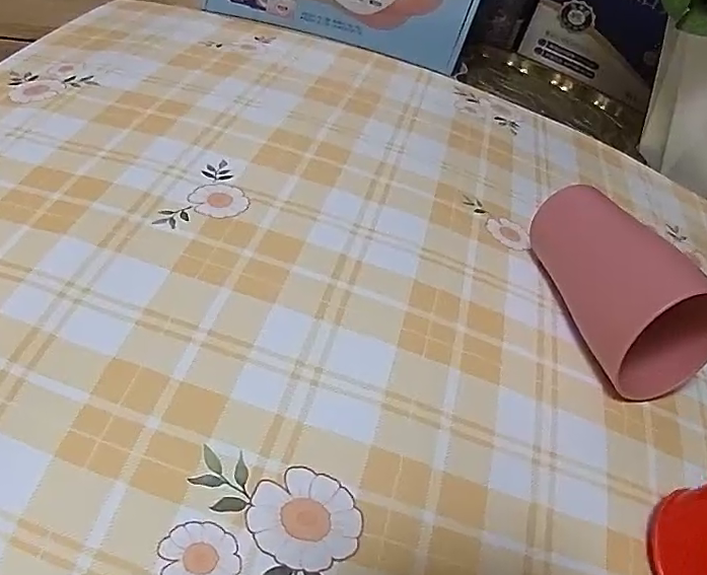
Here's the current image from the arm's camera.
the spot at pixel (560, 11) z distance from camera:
0.702 m
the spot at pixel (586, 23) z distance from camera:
0.705 m
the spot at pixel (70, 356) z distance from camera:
0.223 m
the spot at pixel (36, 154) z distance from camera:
0.315 m
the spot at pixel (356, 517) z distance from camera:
0.204 m
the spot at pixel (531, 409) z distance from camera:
0.264 m
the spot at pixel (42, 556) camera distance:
0.165 m
